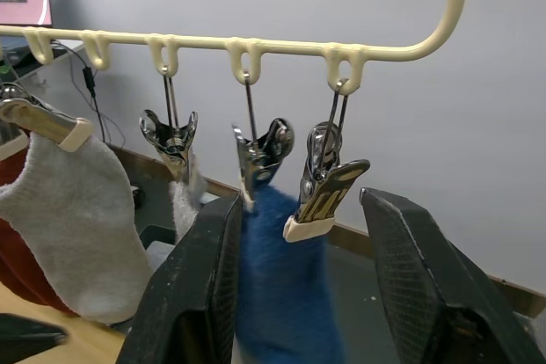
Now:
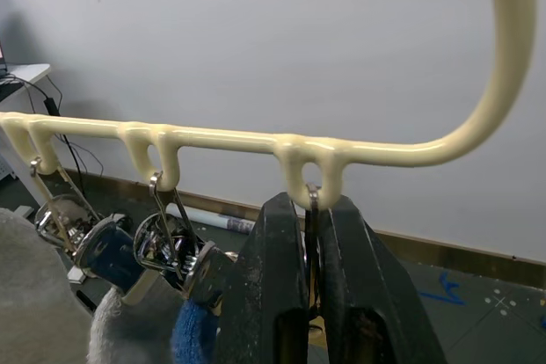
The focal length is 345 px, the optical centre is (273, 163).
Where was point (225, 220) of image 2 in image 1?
hidden
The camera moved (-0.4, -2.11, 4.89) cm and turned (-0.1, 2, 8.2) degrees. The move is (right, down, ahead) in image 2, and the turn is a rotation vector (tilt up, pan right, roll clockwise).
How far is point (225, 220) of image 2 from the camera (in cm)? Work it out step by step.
Match in image 1: hidden, so can't triangulate
Depth ~ 113.2 cm
